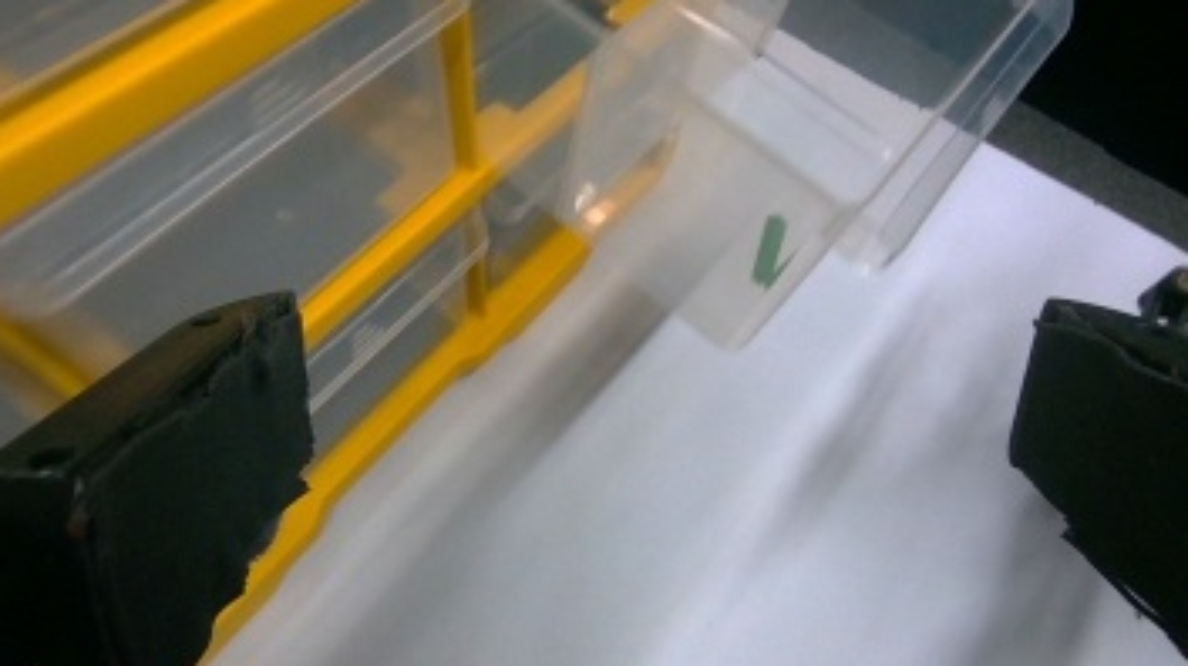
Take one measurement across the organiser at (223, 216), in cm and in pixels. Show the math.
Physical size ~ 11.0 cm
Edges: (41, 334), (441, 80)
Size in pixels = sqrt((441 - 41)**2 + (334 - 80)**2) = 474 px
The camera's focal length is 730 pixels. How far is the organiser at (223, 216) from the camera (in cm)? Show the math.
Distance = focal length * physical size / size in pixels = 730 * 11.0 / 474 = 16.9 cm
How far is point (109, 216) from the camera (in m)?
0.126
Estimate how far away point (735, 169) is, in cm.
16.5
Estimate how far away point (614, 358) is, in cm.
34.1
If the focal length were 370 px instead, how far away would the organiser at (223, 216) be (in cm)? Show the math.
Distance = focal length * physical size / size in pixels = 370 * 11.0 / 474 = 8.6 cm
